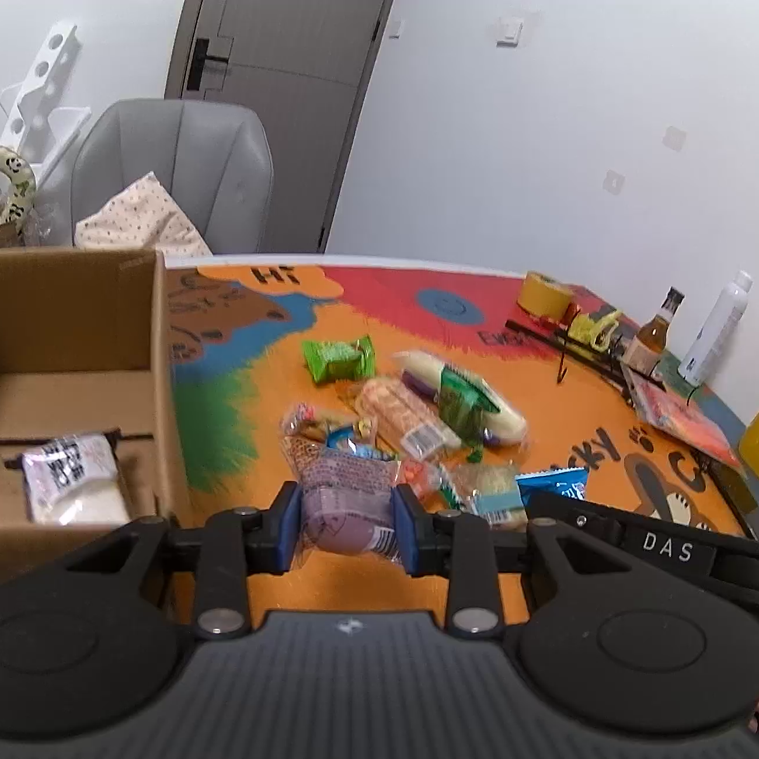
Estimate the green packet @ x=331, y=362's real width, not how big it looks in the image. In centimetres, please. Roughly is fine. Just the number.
3

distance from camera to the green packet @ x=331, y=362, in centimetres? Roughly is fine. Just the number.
33

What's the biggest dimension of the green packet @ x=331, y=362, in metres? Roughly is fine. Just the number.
0.06

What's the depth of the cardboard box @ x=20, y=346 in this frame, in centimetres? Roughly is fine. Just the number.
24

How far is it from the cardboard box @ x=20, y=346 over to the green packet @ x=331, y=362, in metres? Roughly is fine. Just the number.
0.24

